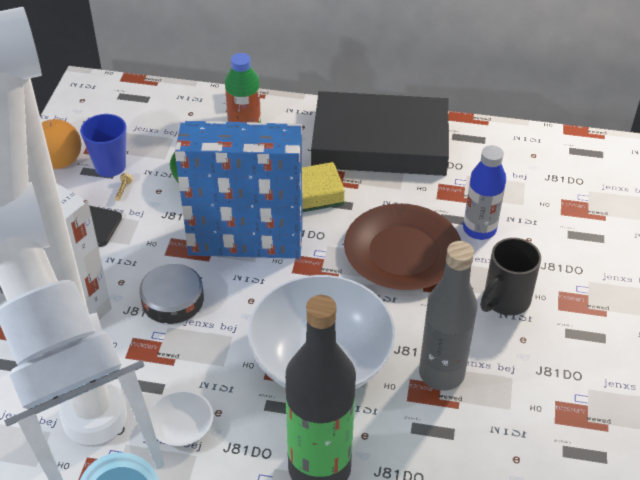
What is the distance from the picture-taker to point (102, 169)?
1.578 meters

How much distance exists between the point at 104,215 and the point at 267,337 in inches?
13.45

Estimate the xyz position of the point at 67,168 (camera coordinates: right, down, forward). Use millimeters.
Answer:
(-391, -111, 1604)

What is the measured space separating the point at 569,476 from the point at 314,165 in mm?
620

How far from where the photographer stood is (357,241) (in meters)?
1.486

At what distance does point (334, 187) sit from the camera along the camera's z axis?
153.4 cm

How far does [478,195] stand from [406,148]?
0.178m

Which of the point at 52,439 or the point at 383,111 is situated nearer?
the point at 52,439

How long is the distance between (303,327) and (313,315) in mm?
368

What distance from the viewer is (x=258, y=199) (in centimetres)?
139.3

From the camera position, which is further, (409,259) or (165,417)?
(409,259)

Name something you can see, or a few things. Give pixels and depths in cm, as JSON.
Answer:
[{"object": "bowl", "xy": [181, 417], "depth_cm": 128.8}]

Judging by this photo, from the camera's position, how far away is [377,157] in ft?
5.183

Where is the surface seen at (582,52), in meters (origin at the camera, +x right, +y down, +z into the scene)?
(0.445, -0.318, 1.759)

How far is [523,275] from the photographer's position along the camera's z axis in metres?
1.349

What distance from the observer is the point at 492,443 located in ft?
4.167

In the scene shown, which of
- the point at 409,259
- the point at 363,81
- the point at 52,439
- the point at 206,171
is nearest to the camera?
the point at 52,439

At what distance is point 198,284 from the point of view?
1397mm
